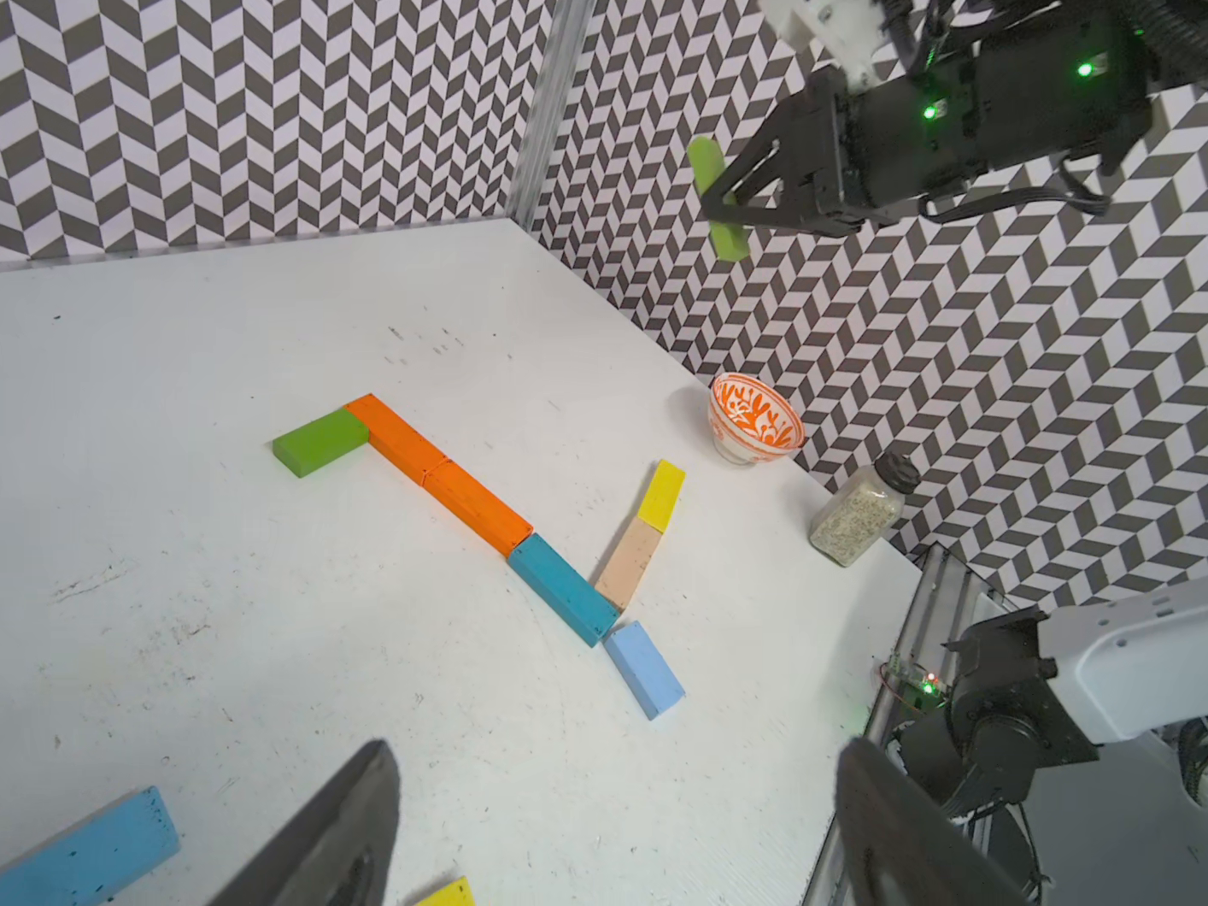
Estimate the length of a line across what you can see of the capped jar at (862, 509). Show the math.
True size ~ 11.8 cm
Endpoints: (824, 555), (907, 458)
Size in pixels = sqrt((907 - 824)**2 + (555 - 458)**2) = 128 px
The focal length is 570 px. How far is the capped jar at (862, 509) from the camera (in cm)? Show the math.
Depth = focal length * true size / size in pixels = 570 * 11.8 / 128 = 52.5 cm
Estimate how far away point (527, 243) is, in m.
0.815
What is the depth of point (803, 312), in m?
0.691
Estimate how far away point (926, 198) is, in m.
0.304
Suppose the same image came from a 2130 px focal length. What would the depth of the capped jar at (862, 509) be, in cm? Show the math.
Depth = focal length * true size / size in pixels = 2130 * 11.8 / 128 = 196.4 cm
